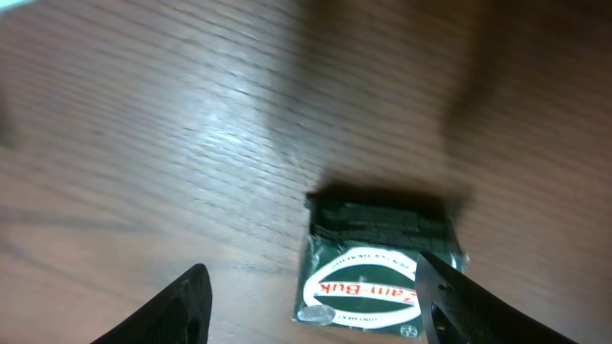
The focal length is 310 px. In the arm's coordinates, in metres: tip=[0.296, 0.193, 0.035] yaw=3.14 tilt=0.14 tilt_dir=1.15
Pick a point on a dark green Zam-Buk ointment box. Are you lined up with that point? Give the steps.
Dark green Zam-Buk ointment box: at (368, 238)
Going straight down, the gripper lands at: (309, 193)
Gap right in the image ≈ 0.024 m
Gap up in the image ≈ -0.006 m
Image right, in the arm's axes = (cos(yaw), sin(yaw)) = (cos(3.14), sin(3.14)) = (-1.000, 0.002)
Image up, in the arm's axes = (-sin(yaw), cos(yaw)) = (-0.002, -1.000)
Move = gap right × image right + gap up × image up = 0.024 × (-1.000, 0.002) + (-0.006) × (-0.002, -1.000) = (-0.024, 0.006) m
Target = tip + move = (0.296, 0.193) + (-0.024, 0.006) = (0.272, 0.199) m
Length of the move = √((-0.024)² + 0.006²) = 0.025 m
Lined up (within 0.02 m)? 0.025 ≥ 0.02, so no
